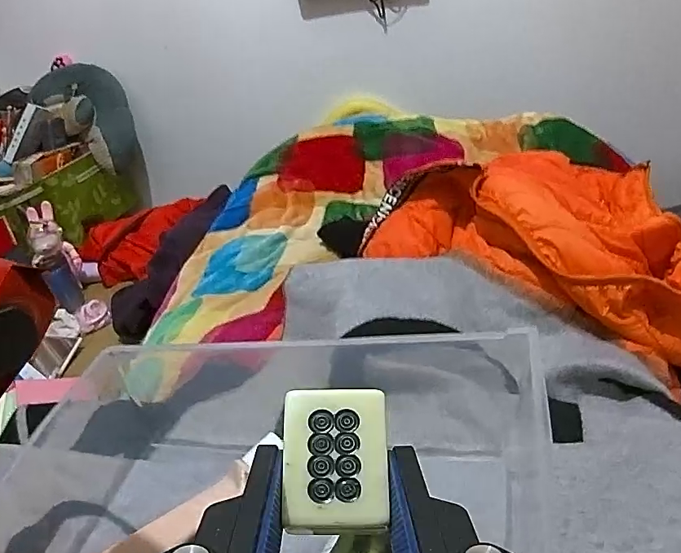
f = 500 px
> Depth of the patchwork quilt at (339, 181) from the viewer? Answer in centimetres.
Estimated at 84.2 cm.
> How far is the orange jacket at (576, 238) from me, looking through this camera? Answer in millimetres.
I'd estimate 437 mm.
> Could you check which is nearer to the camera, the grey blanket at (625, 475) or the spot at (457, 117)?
The grey blanket at (625, 475) is closer.
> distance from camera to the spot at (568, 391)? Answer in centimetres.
Around 35.5 cm.
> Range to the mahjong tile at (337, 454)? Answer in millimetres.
Depth: 111 mm.
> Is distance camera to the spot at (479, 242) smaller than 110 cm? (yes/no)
Yes
